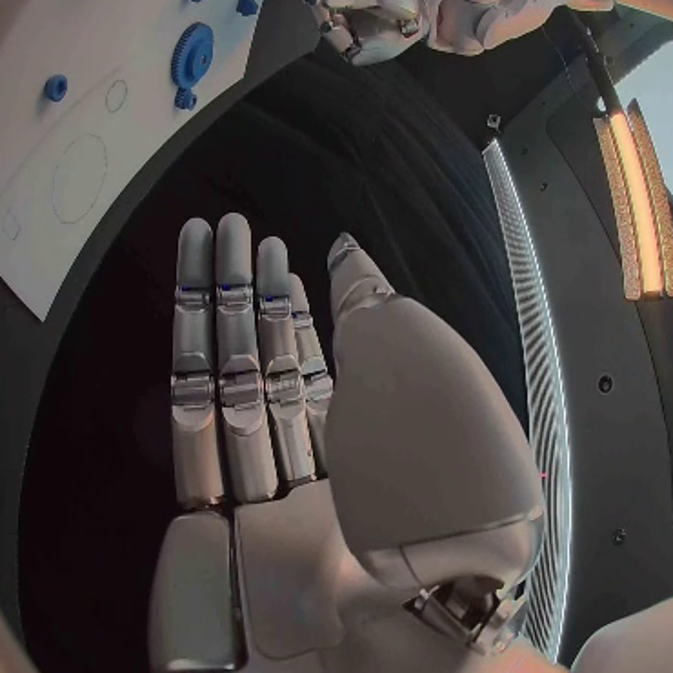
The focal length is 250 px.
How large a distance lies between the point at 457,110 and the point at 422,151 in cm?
175.6

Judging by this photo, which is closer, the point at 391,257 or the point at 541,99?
the point at 391,257

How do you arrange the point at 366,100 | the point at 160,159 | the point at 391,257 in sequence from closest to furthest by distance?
the point at 160,159 → the point at 391,257 → the point at 366,100

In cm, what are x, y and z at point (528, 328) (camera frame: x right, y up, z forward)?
(119.8, 3.9, 123.9)

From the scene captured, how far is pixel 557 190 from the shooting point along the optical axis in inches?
51.16

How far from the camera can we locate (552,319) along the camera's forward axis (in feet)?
3.814

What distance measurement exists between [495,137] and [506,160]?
519mm

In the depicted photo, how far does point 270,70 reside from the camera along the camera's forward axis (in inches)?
15.50

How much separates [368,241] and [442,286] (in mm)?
383

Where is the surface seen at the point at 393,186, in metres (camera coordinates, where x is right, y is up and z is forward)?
(0.227, 0.491, 0.907)

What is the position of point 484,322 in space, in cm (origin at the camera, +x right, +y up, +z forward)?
(70.4, 5.2, 103.1)

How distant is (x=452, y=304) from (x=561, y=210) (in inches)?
55.43

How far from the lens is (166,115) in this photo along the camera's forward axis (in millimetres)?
199

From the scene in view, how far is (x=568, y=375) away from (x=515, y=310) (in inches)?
19.43

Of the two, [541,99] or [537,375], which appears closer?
[537,375]

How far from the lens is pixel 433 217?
1026 mm

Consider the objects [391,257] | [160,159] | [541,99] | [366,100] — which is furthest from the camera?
[541,99]

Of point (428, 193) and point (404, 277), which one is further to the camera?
point (428, 193)

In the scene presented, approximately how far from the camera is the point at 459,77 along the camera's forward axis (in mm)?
1882

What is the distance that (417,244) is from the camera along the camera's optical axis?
2.897 ft

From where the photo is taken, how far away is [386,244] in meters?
0.771

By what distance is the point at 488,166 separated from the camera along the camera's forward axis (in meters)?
2.103

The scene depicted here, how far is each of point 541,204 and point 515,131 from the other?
114.3 centimetres
